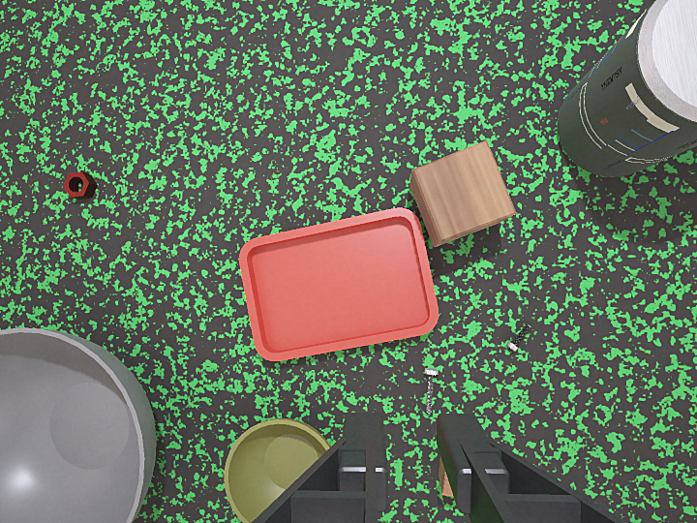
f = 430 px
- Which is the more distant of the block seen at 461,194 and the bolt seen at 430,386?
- the bolt
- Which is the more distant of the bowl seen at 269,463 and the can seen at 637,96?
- the bowl
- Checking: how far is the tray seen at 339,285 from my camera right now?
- 31.7cm
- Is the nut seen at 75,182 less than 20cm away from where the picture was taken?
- nope
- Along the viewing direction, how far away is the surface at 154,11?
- 34.4cm
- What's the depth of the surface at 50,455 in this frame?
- 33.5cm
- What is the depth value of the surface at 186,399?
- 33.0cm
